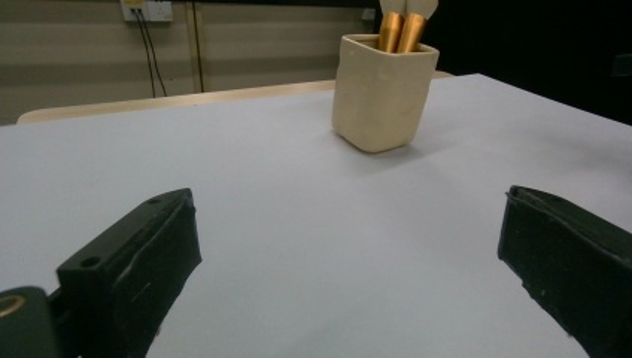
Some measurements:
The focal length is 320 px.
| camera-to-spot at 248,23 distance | 143 centimetres |
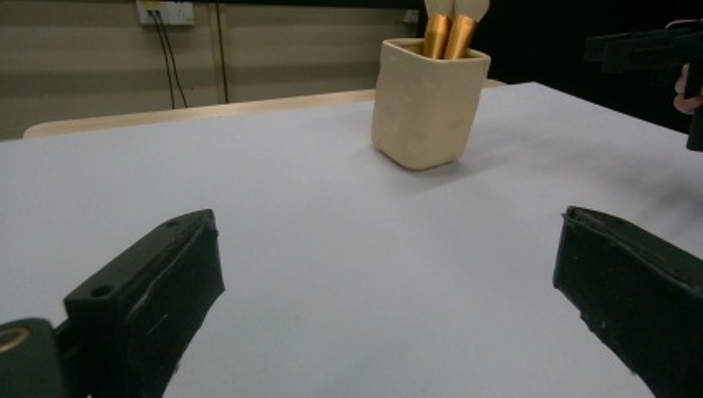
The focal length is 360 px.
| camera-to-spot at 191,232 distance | 8 centimetres |
